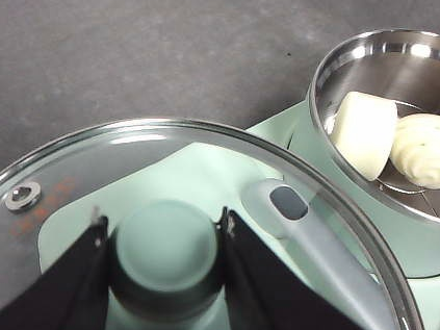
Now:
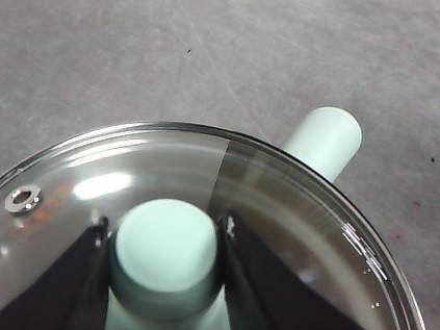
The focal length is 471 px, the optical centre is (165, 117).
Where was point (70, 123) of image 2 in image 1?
[322, 17]
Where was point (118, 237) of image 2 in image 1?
moved
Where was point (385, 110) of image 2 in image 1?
out of view
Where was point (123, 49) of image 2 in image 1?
out of view
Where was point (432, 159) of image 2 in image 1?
out of view
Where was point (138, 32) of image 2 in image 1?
out of view
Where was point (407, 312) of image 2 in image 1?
moved
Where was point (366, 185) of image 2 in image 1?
out of view
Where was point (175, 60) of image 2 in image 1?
out of view
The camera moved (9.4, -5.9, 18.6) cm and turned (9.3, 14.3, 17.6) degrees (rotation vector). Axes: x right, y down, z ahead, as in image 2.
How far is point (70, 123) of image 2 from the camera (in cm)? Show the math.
Match in image 1: (322, 17)
Lens distortion: small
Corrected for the turn = (322, 17) rotated by (-9.3, -14.3, -17.6) degrees = (175, 74)
Parallax in x = 175 - 70 = 105 px
Pixels from centre = 175 - 165 = 10 px
Depth = (focal length · move right - pixels from centre · move ahead) / parallax = (471 · 9.4 - 10 · 18.6) / 105 = (4427.4 - 186) / 105 = 4241.4 / 105 = 40.4 cm
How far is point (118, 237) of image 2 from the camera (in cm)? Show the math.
Match in image 1: it moved, so can't triangulate
Depth by eye ≈ 11.8 cm
